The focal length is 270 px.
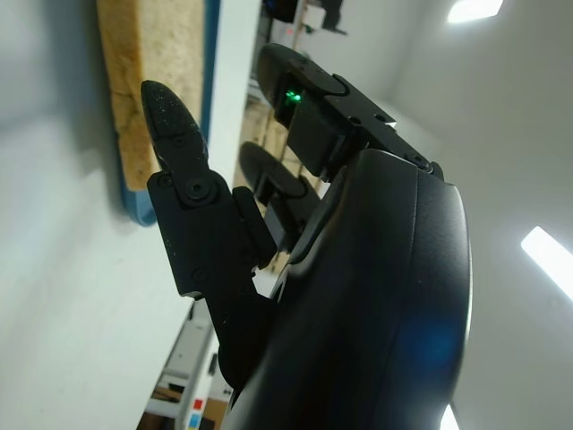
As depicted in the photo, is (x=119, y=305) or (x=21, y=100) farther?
(x=119, y=305)

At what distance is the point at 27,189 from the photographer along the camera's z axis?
4.49 inches

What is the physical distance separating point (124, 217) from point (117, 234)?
0.013 meters

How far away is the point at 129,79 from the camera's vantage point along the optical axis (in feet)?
0.420

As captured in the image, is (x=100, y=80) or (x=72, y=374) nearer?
(x=100, y=80)

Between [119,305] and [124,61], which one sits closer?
[124,61]

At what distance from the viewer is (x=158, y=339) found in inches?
15.32

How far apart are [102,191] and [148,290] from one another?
0.547 feet

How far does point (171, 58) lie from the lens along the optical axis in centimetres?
17.4

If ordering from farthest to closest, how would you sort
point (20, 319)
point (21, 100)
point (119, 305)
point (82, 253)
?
point (119, 305) > point (82, 253) > point (20, 319) > point (21, 100)

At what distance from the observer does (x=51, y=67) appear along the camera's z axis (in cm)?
10.7

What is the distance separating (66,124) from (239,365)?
0.434ft

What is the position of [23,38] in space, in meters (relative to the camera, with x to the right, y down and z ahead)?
(-0.091, -0.062, 0.092)

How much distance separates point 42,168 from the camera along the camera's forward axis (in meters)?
0.119

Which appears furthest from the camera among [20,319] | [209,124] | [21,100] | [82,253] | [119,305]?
[209,124]

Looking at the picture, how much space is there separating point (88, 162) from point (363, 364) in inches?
6.47

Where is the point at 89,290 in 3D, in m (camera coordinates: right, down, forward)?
(-0.130, 0.054, 0.183)

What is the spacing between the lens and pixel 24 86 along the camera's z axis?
0.323 ft

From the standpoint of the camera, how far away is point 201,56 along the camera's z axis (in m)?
0.234

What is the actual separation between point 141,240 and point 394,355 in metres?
0.241

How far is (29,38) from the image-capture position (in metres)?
0.094

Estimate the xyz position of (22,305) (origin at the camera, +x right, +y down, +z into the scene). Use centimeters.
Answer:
(-12.5, 4.6, 12.9)

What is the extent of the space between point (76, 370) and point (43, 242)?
0.124 m
